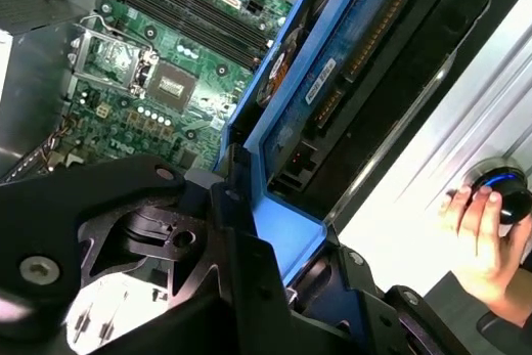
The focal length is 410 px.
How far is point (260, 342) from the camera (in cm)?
7.2
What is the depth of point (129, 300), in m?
0.559
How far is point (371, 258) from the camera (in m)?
0.538
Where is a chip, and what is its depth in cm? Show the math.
Pixel: (173, 86)
Edges: (153, 77), (191, 95)
Size in the image = √((191 - 153)² + (95 - 77)²) = 42 px
True size ≈ 4.0 cm
Distance = focal length × true size / size in the image = 410 × 4.0 / 42 = 39.0 cm
